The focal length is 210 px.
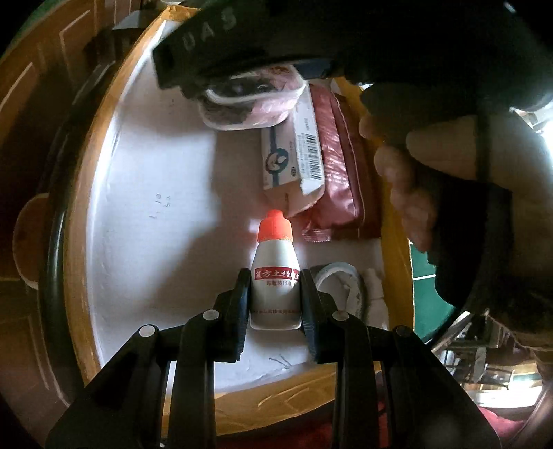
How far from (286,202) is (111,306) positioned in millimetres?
129

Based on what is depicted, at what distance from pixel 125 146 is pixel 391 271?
0.229 m

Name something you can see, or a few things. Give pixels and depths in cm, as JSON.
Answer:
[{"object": "cardboard box", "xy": [138, 214], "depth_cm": 10.9}, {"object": "dark red pouch", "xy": [342, 183], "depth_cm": 15.5}, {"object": "tape roll", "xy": [340, 287], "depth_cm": 15.1}, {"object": "orange cap", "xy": [275, 228], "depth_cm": 12.0}, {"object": "white barcoded packet", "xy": [294, 159], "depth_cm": 13.7}]

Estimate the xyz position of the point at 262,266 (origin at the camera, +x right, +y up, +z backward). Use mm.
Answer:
(-6, -21, -108)

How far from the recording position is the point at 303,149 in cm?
14.0

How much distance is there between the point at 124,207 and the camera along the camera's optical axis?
4.15 inches

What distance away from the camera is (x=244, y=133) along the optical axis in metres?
0.151

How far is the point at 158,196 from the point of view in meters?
0.117

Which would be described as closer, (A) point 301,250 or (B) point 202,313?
(B) point 202,313

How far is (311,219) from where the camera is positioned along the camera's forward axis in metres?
0.145

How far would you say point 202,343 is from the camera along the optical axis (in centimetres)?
6.2

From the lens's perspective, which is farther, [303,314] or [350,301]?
[350,301]

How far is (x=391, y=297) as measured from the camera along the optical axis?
15.7cm

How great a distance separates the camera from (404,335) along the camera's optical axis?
0.202 feet

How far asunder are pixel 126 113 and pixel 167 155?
0.171 ft

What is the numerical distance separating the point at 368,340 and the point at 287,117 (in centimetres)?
14.9

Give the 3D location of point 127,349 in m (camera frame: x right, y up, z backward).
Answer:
(-0.053, -0.045, -0.054)

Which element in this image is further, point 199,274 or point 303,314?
point 199,274
